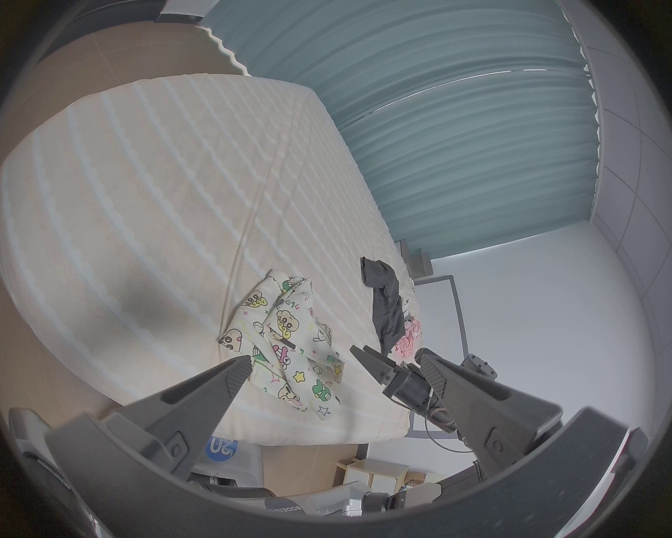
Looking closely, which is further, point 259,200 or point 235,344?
point 259,200

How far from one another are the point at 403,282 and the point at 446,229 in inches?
34.46

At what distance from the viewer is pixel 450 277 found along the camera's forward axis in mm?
1733

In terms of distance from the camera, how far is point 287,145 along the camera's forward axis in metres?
0.519

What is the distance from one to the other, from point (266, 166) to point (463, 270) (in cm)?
205.1

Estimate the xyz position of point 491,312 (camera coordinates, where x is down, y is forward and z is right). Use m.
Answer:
(0.389, 1.306, 1.418)

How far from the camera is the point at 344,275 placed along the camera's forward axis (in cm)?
66.5

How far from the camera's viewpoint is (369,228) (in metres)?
1.036

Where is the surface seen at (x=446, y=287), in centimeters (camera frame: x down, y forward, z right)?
(18.3, 170.2, 114.4)

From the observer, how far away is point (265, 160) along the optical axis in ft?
1.396

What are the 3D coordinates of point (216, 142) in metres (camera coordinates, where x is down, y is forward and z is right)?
(-0.281, 0.302, -0.263)

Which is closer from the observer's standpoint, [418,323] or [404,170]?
[418,323]

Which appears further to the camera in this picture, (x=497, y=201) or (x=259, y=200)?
(x=497, y=201)

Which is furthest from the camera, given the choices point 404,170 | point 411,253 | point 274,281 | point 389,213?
point 411,253

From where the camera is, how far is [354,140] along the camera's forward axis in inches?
49.46

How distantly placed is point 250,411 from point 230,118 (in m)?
0.655

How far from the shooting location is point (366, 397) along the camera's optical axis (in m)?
0.604

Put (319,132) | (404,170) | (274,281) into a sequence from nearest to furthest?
(274,281) < (319,132) < (404,170)

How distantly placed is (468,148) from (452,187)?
37.1cm

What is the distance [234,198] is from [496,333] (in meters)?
1.937

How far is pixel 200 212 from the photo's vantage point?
10.42 inches

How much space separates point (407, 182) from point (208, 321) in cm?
167.7

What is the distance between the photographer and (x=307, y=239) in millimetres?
518
